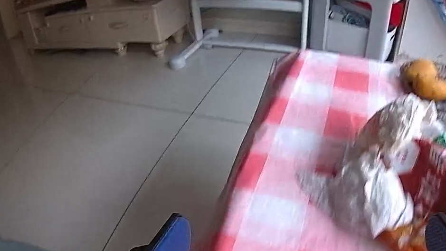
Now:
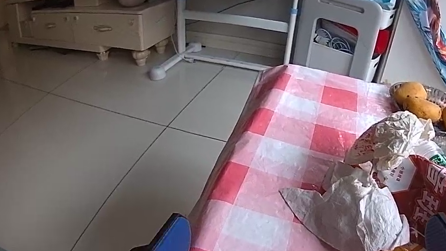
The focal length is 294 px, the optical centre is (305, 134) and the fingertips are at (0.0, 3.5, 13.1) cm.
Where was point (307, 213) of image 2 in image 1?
[321, 194]
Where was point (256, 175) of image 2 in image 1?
[274, 162]
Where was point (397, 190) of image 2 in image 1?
[402, 172]
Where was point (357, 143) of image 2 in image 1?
[365, 128]
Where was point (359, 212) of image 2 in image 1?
[365, 194]
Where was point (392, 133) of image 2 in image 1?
[394, 120]
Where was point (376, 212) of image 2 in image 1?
[381, 194]
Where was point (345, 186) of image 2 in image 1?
[353, 169]
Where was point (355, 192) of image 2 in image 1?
[362, 175]
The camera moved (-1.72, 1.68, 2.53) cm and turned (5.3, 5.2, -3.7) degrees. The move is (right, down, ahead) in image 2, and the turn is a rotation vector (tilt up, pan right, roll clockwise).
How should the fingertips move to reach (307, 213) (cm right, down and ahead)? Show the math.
Same point in image 1: (321, 194)
Lens distortion: small
Without the rotation = (321, 194) rotated by (-5.3, -5.2, 3.7) degrees = (289, 223)
Disparity in x = 289 - 307 = -18 px
Pixels from centre = 289 - 305 = -16 px
Depth = (focal length * move right - pixels from centre * move ahead) / disparity = (294 * (-1.72) - (-16) * 2.53) / (-18) = (-505.68 - (-40.48)) / (-18) = -465.2 / (-18) = 25.8 cm
Right of the camera ≈ 0.1 cm
Down from the camera ≈ 7.1 cm
Offset = (right, down, depth) - fingertips = (0.1, 7.1, 25.8) - (0.0, 3.5, 13.1) = (0.1, 3.6, 12.7) cm
Between the fingers? no
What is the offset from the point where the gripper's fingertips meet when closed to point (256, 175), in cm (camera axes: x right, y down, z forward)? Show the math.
Same point in image 1: (274, 162)
Lens distortion: too large to triangulate
Estimated depth ≈ 29.5 cm
Right of the camera = (x - centre x) * depth / focal length = (256 - 305) * 29.5 / 294 = -4.9 cm
Down from the camera = (y - centre y) * depth / focal length = (175 - 134) * 29.5 / 294 = 4.1 cm
Offset = (right, down, depth) - fingertips = (-4.9, 4.1, 29.5) - (0.0, 3.5, 13.1) = (-4.9, 0.6, 16.4) cm
Between the fingers? no
